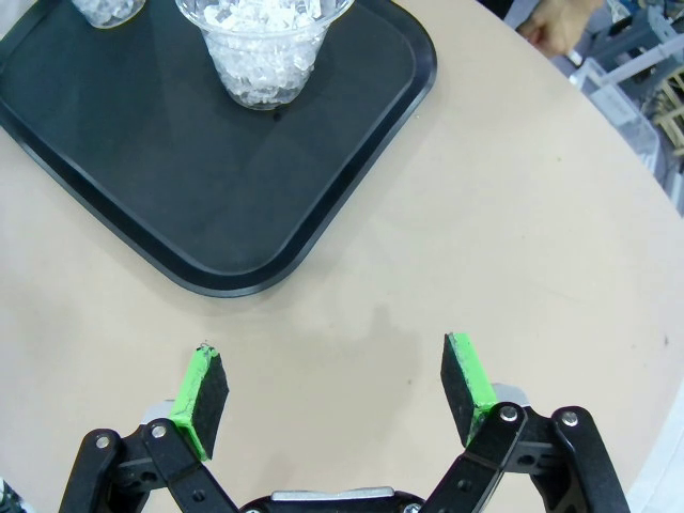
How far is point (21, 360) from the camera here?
20.8 centimetres

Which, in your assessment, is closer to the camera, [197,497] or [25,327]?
[197,497]

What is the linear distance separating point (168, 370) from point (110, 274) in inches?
3.00

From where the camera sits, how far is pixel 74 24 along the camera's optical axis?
0.240 meters

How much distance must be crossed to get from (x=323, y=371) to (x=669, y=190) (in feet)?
1.916

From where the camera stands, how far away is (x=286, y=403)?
0.766ft

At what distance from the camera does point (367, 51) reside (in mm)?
272

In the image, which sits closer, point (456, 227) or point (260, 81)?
point (260, 81)

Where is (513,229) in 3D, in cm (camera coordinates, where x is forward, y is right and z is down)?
(27.5, 12.6, -2.6)

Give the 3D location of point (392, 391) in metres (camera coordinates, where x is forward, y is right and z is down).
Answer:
(0.244, 0.030, 0.084)

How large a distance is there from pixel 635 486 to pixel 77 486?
438 millimetres

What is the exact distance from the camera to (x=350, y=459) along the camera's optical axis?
233mm

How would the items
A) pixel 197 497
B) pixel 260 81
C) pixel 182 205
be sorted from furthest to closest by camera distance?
pixel 182 205 > pixel 260 81 > pixel 197 497

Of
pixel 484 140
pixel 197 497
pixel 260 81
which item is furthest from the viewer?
pixel 484 140

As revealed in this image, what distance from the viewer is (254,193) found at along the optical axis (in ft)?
0.803

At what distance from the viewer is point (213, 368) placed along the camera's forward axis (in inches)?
5.10

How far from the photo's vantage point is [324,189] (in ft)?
0.825

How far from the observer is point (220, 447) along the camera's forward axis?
0.223 metres

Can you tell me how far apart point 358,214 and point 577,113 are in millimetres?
241

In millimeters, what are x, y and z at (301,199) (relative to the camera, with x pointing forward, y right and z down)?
(248, -29, -42)

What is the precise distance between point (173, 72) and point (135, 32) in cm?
6.7

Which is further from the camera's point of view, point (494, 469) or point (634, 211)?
point (634, 211)

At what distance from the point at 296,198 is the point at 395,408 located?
0.502ft
